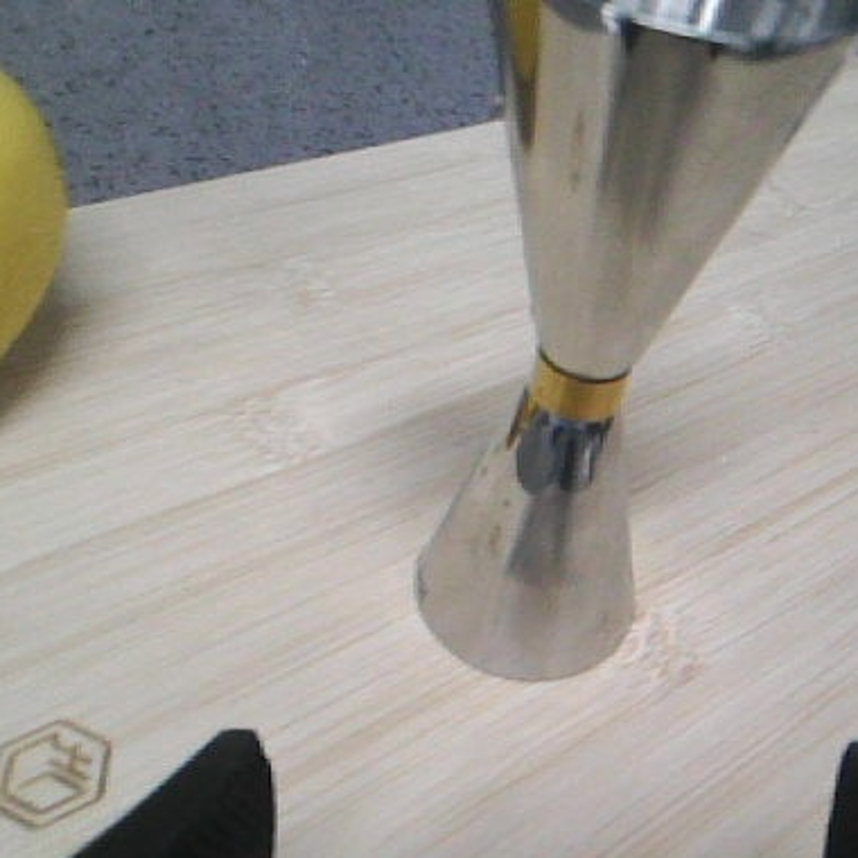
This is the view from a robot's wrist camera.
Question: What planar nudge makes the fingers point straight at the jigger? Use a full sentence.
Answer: Before approaching the jigger, the arm must first move 11 millimeters to the right and 68 millimeters up.

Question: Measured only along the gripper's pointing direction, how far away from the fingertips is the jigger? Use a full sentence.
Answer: Projected onto the approach axis, the distance from the fingertips to the jigger comes to 28 millimeters.

